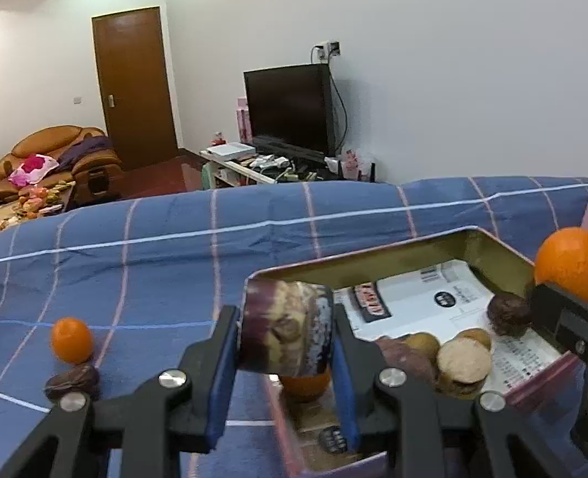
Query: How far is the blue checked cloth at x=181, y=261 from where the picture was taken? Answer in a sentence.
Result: By my estimate, the blue checked cloth at x=181, y=261 is 0.29 m from the camera.
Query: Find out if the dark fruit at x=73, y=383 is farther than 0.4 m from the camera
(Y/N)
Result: N
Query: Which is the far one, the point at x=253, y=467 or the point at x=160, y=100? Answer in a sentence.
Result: Of the point at x=253, y=467 and the point at x=160, y=100, the one with the larger depth is the point at x=160, y=100.
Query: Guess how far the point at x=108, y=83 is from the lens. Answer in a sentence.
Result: The point at x=108, y=83 lies at roughly 3.35 m from the camera.
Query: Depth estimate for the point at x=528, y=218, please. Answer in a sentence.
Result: The point at x=528, y=218 has a depth from the camera of 0.29 m.
